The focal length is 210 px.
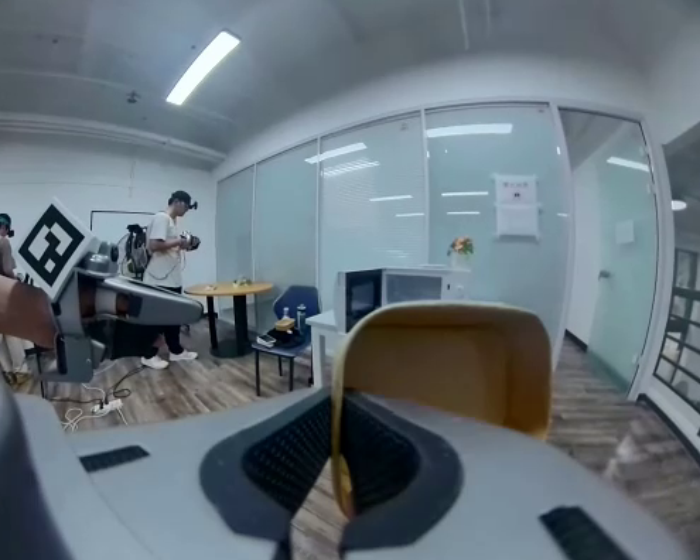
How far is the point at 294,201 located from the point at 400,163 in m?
1.216

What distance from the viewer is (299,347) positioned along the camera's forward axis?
57.48 inches

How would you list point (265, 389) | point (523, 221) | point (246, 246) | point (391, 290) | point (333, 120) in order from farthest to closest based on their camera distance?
point (246, 246) > point (333, 120) > point (265, 389) > point (523, 221) > point (391, 290)

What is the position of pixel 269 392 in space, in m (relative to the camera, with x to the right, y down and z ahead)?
(-0.628, 0.886, 1.492)

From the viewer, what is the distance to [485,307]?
12.4 centimetres

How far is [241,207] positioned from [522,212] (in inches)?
127.24

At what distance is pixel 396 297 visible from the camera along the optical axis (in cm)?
108.4

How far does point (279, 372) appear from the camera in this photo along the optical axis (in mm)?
1785

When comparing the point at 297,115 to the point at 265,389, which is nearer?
the point at 265,389

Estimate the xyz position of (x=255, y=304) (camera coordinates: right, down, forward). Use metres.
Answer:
(-1.291, 0.338, 2.737)

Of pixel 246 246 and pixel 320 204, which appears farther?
pixel 246 246

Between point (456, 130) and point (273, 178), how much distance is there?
2063 millimetres

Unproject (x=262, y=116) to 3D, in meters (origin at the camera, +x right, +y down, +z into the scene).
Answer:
(-1.186, -2.264, 2.383)

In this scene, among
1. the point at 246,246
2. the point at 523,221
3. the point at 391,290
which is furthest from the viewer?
the point at 246,246

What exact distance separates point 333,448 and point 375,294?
0.943 meters

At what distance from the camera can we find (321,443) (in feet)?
0.297

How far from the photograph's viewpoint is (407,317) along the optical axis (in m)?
0.127

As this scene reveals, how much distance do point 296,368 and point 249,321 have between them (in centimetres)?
136.3

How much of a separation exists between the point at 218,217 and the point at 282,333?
2.669 m

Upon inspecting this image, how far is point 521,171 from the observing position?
4.180 feet

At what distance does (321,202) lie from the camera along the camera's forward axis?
2.108 metres

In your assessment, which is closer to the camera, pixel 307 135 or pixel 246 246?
pixel 307 135

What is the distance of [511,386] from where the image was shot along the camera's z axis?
144 mm
